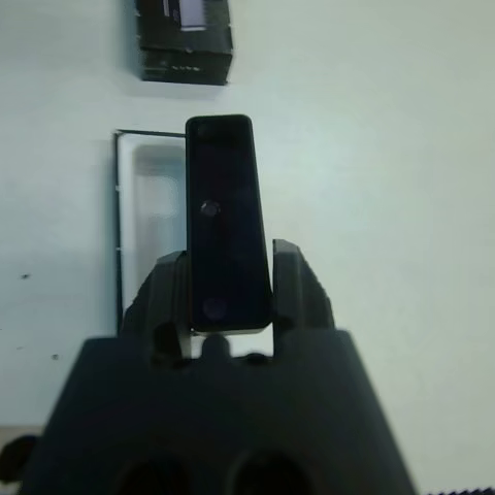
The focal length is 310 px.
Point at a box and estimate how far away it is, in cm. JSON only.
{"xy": [186, 38], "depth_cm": 17.2}
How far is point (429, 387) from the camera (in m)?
0.204
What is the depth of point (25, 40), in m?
0.174
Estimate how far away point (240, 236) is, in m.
0.105
